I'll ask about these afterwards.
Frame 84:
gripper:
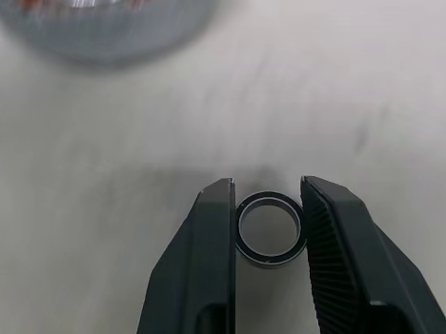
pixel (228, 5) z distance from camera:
0.161 meters
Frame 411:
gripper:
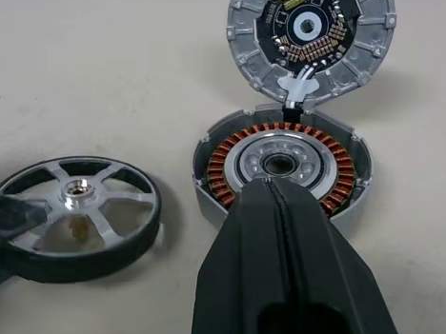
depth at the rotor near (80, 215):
0.181 meters
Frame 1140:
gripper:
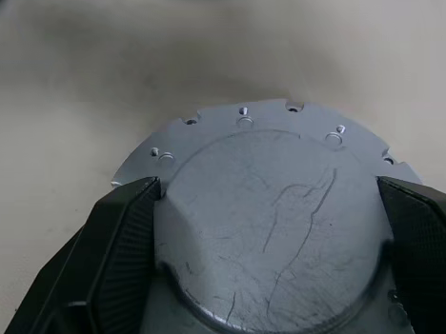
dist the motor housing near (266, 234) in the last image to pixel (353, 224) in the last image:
0.021 meters
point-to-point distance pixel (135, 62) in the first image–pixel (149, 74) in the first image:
0.009 meters
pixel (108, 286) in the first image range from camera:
0.102 meters
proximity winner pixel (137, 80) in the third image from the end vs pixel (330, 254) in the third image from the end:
Pixel (330, 254) in the third image from the end
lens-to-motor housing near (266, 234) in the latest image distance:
0.089 meters
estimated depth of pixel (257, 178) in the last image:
0.097 meters
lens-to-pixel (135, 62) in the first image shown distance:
0.145 meters
